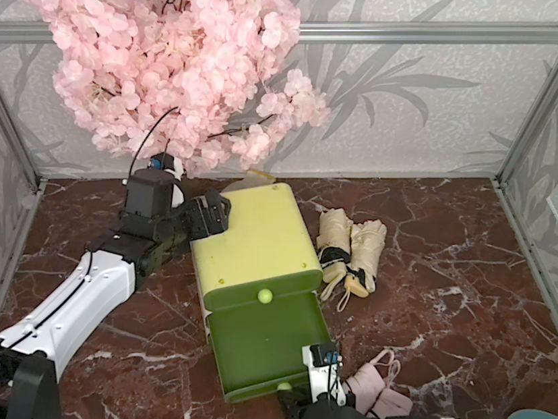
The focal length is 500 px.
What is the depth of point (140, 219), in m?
0.680
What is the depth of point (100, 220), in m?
1.152
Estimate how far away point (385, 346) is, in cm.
95.1
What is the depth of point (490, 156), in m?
1.234
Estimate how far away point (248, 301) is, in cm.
80.4
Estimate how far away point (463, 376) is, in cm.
91.2
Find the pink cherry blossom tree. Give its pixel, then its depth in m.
(187, 53), 0.713 m
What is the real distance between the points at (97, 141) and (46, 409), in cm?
42.2
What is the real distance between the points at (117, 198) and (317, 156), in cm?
50.0
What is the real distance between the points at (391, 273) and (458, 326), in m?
0.166
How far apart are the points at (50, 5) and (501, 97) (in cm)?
95.6
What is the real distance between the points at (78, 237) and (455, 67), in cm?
90.2
